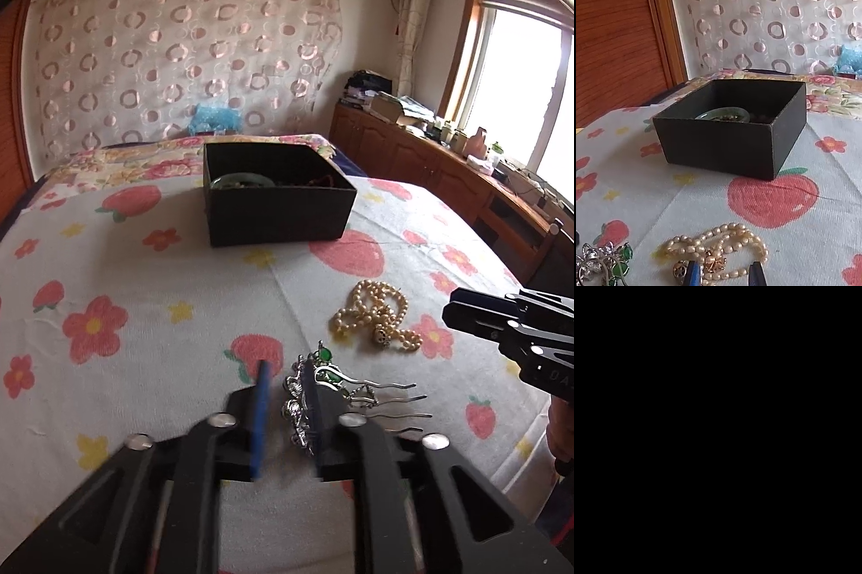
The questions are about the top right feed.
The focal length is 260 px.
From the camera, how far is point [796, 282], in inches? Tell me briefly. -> Point [796, 282] sits 5.6 inches from the camera.
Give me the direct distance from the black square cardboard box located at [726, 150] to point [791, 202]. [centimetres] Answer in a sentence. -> The 3D distance between the black square cardboard box located at [726, 150] and point [791, 202] comes to 7.5 centimetres.
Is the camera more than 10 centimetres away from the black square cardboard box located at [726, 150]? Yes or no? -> yes
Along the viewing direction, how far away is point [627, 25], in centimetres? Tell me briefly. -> The distance between the lens and point [627, 25] is 114.5 centimetres.
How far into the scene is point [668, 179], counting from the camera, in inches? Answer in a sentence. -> The estimated depth of point [668, 179] from the camera is 10.5 inches.
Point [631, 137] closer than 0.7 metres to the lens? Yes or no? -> yes
